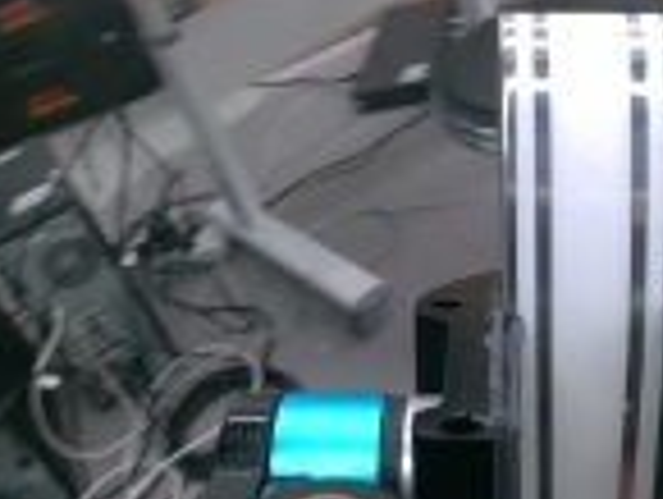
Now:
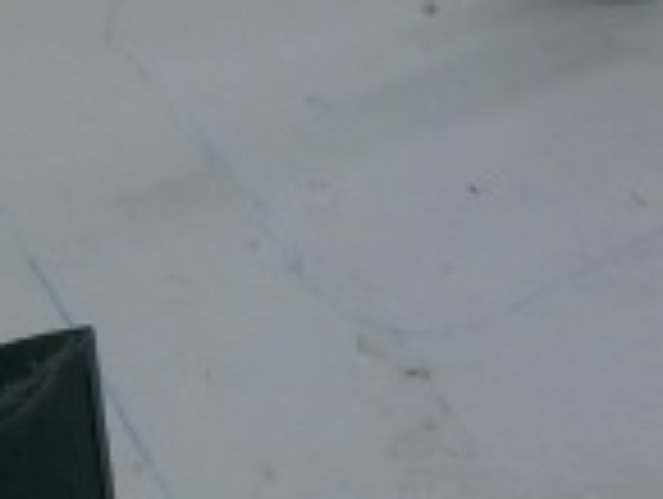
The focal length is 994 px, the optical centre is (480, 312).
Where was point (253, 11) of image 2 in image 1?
out of view
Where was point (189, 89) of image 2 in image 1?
out of view
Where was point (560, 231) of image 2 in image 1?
out of view
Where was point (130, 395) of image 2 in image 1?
out of view
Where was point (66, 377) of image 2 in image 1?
on the gripper
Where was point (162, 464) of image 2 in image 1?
out of view
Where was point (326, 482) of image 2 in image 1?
out of view
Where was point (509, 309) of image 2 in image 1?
out of view
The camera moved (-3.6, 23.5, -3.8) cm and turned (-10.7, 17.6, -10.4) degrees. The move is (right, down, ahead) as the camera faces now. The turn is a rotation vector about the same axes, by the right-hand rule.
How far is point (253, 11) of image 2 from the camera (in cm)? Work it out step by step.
Same point in image 1: out of view, so can't triangulate
Depth by eye ≈ 31.1 cm
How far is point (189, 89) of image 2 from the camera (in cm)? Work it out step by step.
Same point in image 1: out of view, so can't triangulate
Depth by eye ≈ 28.4 cm
